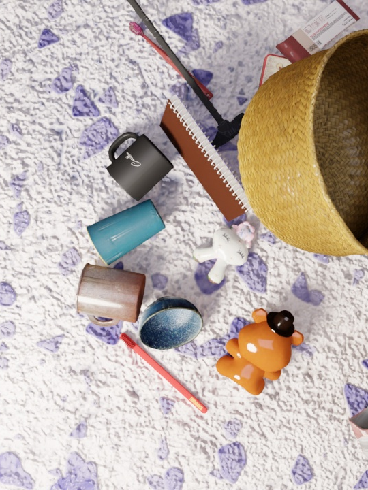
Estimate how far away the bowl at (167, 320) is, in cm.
109.6
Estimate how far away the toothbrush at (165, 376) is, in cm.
113.4
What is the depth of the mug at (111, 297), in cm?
109.5
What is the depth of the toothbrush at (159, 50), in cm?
108.8
